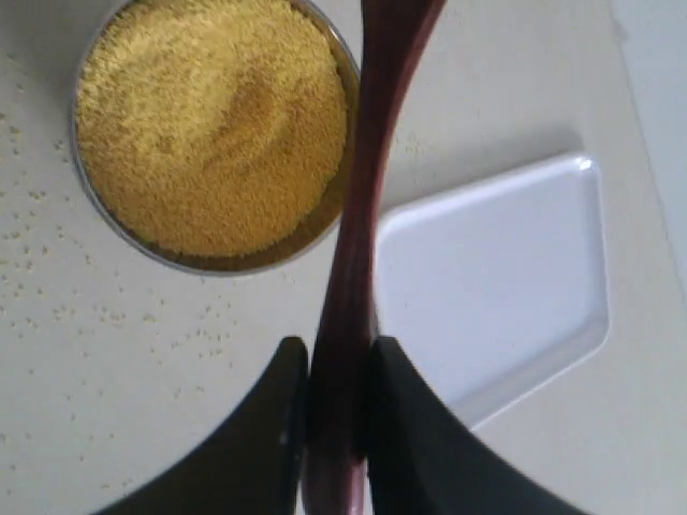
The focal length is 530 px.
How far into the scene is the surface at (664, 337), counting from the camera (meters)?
0.584
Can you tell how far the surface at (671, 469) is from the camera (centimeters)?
62.2
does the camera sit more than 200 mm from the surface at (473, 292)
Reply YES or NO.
YES
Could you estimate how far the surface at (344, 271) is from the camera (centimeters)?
10.5
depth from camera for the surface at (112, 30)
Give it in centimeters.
21.5
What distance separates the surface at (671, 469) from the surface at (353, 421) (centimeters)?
68.7
